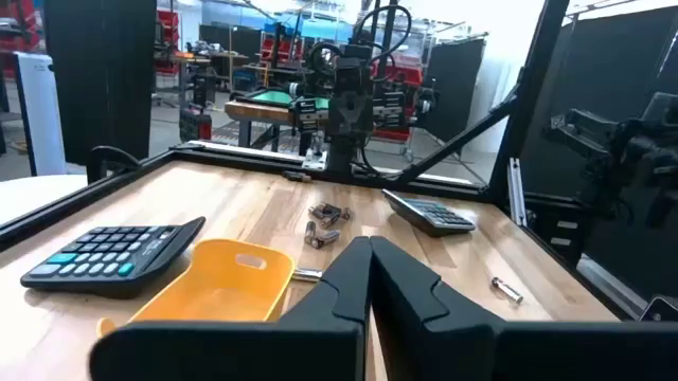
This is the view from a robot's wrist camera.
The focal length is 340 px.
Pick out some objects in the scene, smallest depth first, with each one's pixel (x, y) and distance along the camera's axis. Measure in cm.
1. black calculator: [110, 261], 34.6 cm
2. yellow plastic bin: [226, 279], 36.1 cm
3. silver battery: [309, 275], 41.0 cm
4. black calculator: [432, 218], 57.6 cm

